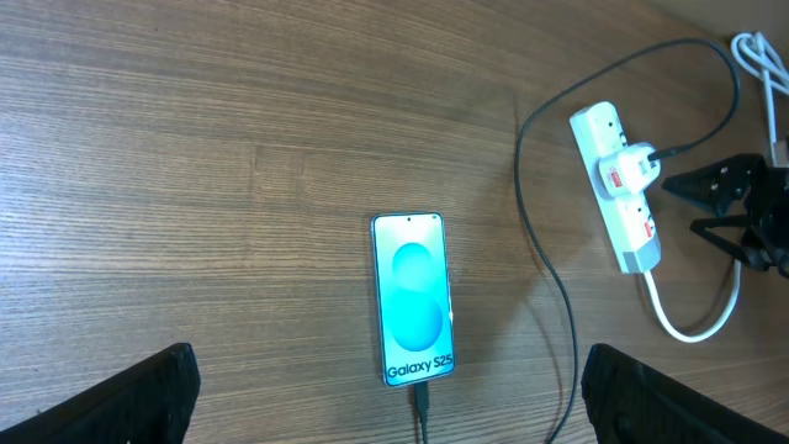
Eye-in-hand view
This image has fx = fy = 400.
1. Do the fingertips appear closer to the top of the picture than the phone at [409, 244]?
no
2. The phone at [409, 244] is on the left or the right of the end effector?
right
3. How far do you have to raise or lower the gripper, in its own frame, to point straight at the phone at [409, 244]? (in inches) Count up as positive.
-4.0
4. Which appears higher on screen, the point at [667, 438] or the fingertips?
the fingertips
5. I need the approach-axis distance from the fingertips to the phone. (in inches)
9.4
